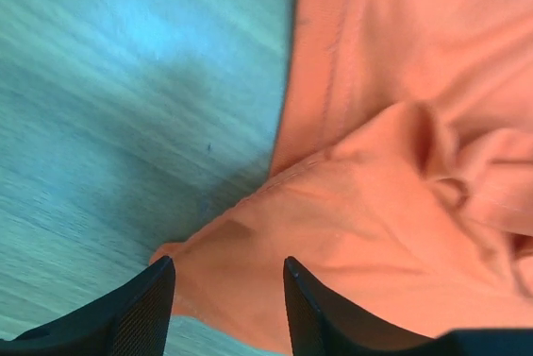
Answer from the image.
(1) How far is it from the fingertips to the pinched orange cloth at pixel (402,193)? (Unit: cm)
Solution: around 9.1 centimetres
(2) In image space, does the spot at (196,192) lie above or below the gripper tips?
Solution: above
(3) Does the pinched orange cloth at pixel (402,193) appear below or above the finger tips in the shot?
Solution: above
